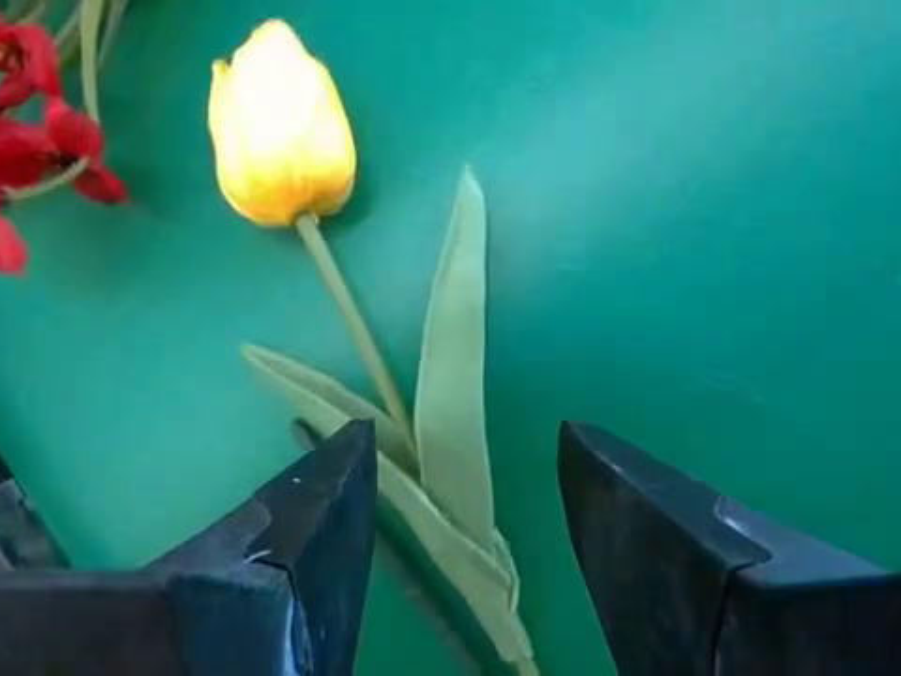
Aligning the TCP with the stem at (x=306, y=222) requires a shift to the left.
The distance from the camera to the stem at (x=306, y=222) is 143 mm.
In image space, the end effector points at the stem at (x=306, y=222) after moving up.
